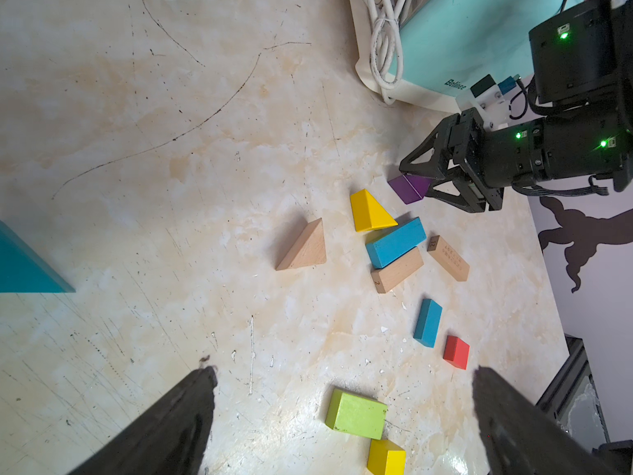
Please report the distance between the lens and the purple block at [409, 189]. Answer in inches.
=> ~13.3 in
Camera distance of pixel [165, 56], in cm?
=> ~24.2 cm
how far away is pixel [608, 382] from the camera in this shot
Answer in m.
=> ~0.559 m
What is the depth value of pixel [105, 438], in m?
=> ~0.192 m
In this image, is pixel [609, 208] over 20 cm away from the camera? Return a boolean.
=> True
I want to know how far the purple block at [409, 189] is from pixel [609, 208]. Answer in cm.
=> ~49.6 cm
